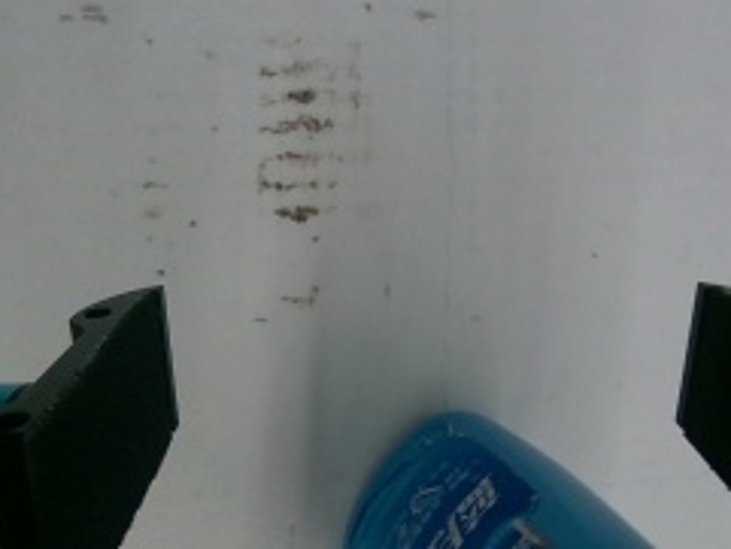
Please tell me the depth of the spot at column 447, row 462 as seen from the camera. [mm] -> 228 millimetres.
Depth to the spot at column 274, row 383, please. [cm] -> 25.8 centimetres.
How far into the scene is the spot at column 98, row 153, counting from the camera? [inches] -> 9.5 inches.
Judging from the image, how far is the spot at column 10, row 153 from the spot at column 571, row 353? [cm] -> 23.5 centimetres.
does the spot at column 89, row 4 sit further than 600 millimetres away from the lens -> No.
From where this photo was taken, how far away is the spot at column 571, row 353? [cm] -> 28.5 centimetres.
